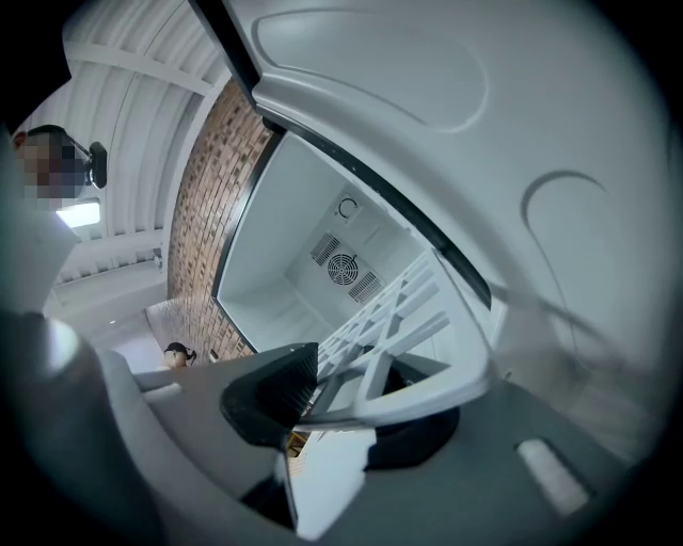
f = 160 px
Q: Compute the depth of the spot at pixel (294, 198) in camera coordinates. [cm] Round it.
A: Roughly 27 centimetres from the viewpoint.
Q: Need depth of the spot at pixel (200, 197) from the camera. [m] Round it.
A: 0.76 metres, roughly.
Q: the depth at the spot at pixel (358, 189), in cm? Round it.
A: I'd say 35 centimetres.
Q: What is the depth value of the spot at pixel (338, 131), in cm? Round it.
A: About 8 centimetres from the camera.
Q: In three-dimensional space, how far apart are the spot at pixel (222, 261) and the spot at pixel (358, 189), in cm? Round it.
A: Straight line: 32 centimetres.
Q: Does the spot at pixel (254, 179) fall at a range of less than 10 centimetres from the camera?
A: No
